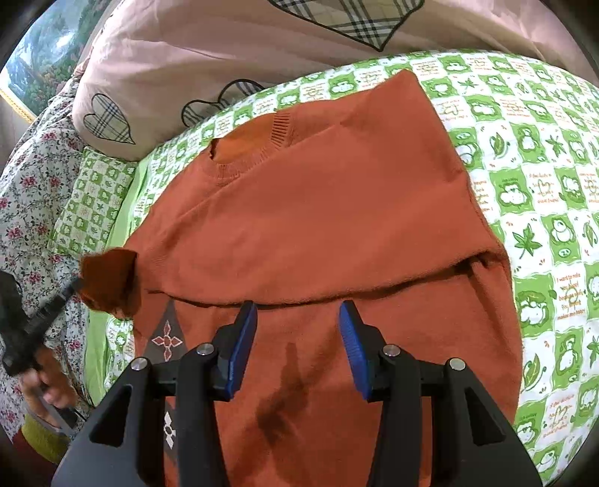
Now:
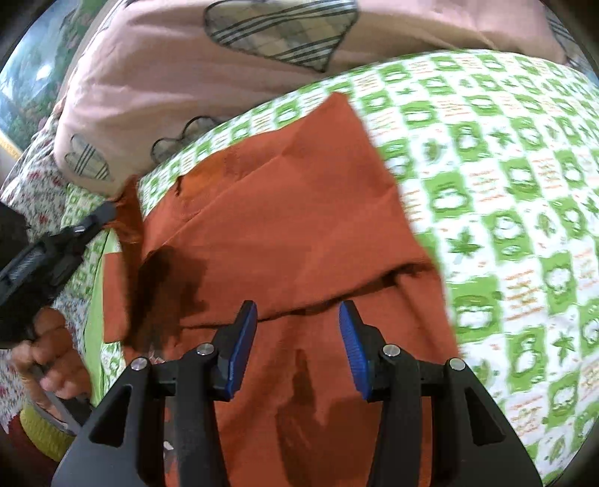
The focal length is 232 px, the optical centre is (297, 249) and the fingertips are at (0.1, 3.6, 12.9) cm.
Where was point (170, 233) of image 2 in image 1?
[200, 198]
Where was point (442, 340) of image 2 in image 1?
[509, 332]
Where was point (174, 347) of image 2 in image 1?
[195, 327]
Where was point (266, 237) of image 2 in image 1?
[315, 210]
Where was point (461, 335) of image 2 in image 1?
[522, 329]
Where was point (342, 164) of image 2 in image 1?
[410, 142]
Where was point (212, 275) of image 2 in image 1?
[246, 250]
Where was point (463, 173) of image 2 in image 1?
[524, 172]
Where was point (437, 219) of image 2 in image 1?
[503, 213]
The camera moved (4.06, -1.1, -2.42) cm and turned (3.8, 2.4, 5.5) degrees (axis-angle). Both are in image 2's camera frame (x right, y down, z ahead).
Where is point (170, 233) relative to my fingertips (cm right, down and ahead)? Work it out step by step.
Same point in image 1: (200, 198)
Lens distortion: too large to triangulate
Depth by eye ≈ 29.9 cm
Right of the camera ≈ -18.4 cm
Down from the camera ≈ -2.4 cm
Offset = (right, down, depth) - fingertips = (-18.4, -2.4, 29.9) - (0.1, 3.6, 12.9) = (-18.5, -6.0, 17.0) cm
Is that point where the fingertips would close? no
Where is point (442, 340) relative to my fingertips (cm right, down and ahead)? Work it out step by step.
Same point in image 1: (509, 332)
Lens distortion: too large to triangulate
Depth by eye ≈ 11.7 cm
Right of the camera ≈ 9.2 cm
Down from the camera ≈ 5.7 cm
Offset = (right, down, depth) - fingertips = (9.2, 5.7, 11.7) - (0.1, 3.6, 12.9) = (9.1, 2.1, -1.2) cm
Is that point where the fingertips would close? no
